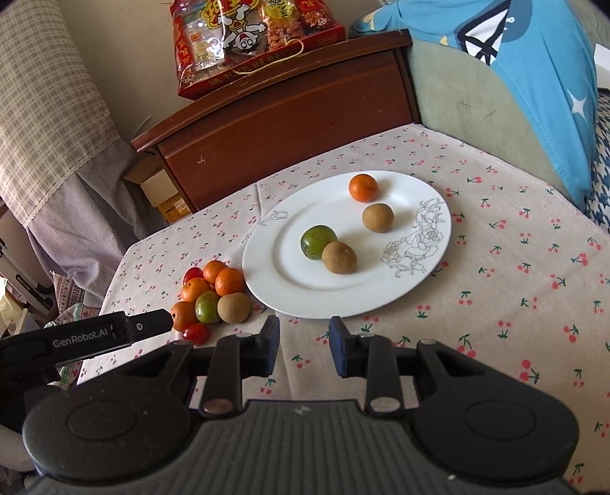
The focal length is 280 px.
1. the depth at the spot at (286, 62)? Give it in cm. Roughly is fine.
34
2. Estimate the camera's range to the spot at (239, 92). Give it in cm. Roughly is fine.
37
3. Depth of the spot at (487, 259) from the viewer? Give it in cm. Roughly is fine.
19
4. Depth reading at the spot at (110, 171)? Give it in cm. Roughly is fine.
55
